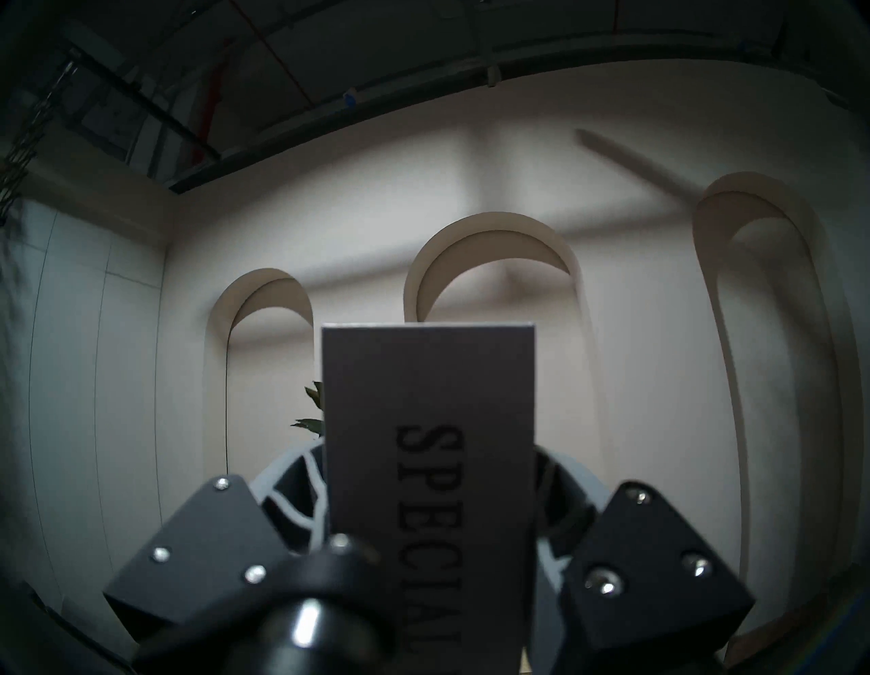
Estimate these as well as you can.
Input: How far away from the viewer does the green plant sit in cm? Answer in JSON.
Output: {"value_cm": 135.5}
